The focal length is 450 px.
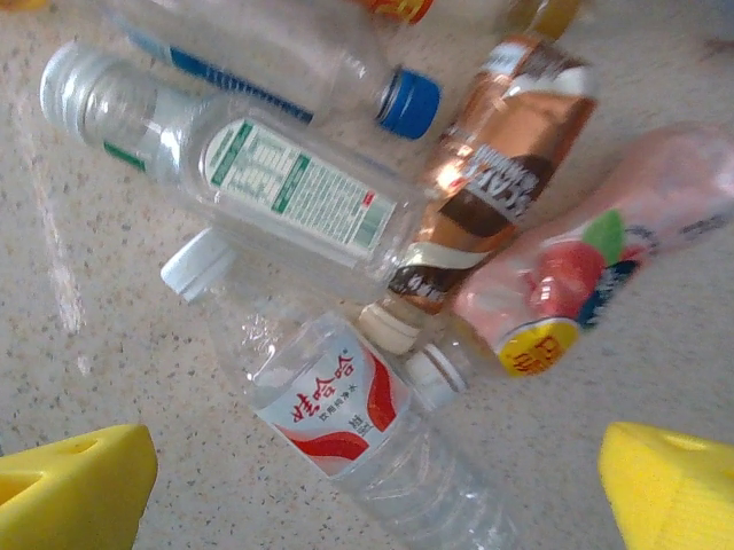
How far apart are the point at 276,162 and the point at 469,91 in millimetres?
105

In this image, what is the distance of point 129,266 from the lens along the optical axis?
0.741ft

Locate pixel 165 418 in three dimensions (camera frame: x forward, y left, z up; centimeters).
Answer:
(24.0, 10.9, -7.5)

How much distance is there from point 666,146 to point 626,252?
0.203 feet

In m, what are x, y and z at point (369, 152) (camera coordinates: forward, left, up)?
(0.245, -0.001, 0.069)

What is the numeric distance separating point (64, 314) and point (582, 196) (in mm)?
299

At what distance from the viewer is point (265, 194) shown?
0.580 ft

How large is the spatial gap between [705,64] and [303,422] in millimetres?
329

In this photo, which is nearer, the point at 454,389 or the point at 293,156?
the point at 293,156

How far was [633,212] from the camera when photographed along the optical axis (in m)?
0.221

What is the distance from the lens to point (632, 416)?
1.023 feet

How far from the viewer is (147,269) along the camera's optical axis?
228 millimetres

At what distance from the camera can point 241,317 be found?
0.243 meters

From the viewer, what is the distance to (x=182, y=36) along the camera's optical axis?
0.600 feet

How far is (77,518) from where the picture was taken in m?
0.070

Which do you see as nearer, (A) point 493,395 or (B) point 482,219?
(B) point 482,219

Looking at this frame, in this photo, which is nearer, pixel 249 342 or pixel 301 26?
pixel 301 26

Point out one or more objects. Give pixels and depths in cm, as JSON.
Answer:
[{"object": "green-labelled bottle", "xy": [287, 189], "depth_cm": 17.8}, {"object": "red-and-white label", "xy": [333, 413], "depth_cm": 19.5}]
